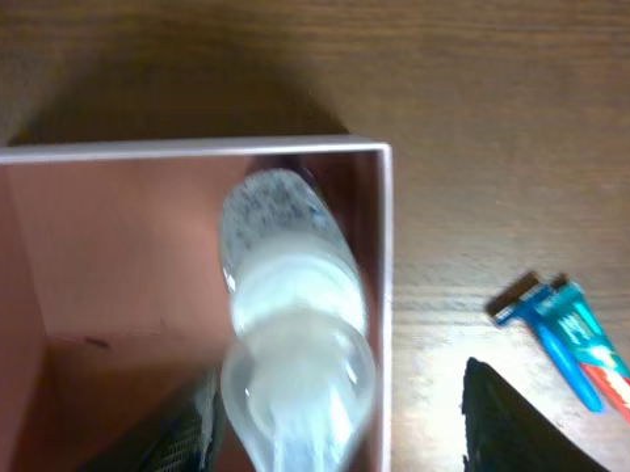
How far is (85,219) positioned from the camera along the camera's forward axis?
0.25 meters

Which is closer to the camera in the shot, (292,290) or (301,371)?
(301,371)

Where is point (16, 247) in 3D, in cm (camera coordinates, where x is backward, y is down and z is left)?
(-24.3, 0.6, 16.9)

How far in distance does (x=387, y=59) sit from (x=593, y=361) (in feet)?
0.78

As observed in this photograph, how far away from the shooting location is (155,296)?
262 mm

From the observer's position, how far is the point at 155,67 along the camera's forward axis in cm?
22.8

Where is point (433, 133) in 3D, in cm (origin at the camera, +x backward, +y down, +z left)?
(-24.7, -6.0, -7.0)

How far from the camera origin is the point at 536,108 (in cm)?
24.6

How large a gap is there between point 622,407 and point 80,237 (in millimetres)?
371

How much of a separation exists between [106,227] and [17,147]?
2.41 inches

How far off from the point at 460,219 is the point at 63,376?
0.881ft

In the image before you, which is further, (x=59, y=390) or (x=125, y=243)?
(x=59, y=390)

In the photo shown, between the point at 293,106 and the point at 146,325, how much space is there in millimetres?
161

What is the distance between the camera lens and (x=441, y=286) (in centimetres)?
27.3

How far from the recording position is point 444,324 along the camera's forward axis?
28.1 cm

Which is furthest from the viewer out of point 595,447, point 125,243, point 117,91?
point 595,447

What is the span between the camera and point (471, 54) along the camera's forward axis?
23.6 cm

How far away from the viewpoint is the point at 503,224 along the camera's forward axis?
264 mm

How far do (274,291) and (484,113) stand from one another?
0.19m

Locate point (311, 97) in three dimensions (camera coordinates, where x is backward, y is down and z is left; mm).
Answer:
(-237, -77, 2)

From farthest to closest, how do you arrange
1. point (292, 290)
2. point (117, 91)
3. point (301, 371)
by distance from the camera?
1. point (117, 91)
2. point (292, 290)
3. point (301, 371)

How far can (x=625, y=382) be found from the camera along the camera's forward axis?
11.01 inches

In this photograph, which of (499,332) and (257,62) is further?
(499,332)
